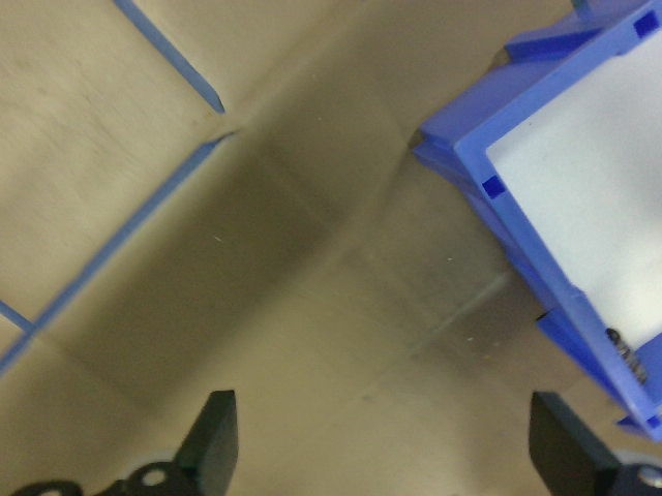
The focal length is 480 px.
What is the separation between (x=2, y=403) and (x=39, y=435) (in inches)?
1.64

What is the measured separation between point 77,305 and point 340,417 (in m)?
0.243

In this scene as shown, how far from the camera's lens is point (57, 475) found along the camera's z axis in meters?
0.427

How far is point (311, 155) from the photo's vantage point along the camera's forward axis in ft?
1.186

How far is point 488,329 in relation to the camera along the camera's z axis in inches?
16.45

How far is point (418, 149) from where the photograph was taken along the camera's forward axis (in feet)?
1.181

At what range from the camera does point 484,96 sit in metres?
0.322

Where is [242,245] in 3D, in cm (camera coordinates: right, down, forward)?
(-7.3, -0.2, 37.9)

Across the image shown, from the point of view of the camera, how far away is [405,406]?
43.4 centimetres

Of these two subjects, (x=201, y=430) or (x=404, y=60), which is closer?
(x=201, y=430)

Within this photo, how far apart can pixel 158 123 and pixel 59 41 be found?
8.1cm

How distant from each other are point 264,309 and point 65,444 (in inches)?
8.55

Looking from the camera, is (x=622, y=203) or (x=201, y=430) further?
(x=622, y=203)

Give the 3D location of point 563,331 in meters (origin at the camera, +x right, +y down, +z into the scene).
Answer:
(0.189, 0.069, 0.396)

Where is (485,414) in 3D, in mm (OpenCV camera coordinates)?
(139, 154, 443)

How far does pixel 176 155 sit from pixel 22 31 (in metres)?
0.126

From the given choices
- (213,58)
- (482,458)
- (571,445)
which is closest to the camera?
(571,445)

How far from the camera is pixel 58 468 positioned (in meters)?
0.425

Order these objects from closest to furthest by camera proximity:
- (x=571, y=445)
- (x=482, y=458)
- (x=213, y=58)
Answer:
(x=571, y=445) → (x=213, y=58) → (x=482, y=458)

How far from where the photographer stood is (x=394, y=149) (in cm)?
36.5

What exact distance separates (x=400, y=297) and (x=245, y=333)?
134 millimetres

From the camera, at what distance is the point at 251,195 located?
367 millimetres
